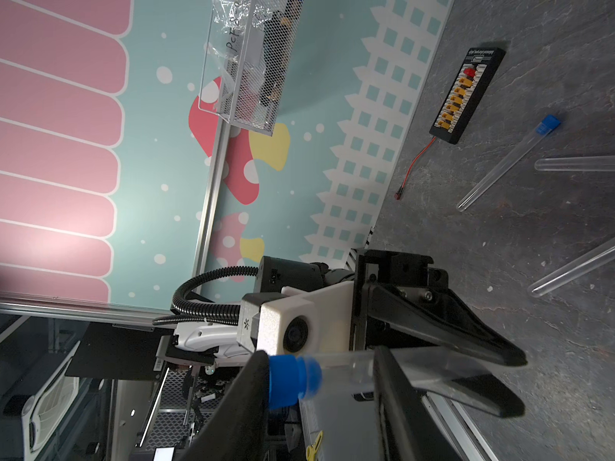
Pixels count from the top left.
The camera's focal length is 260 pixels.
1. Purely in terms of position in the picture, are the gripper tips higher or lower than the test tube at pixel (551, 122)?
lower
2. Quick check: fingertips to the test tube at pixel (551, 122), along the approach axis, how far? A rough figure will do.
27 cm
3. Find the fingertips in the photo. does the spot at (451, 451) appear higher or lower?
lower
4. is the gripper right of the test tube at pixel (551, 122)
nope
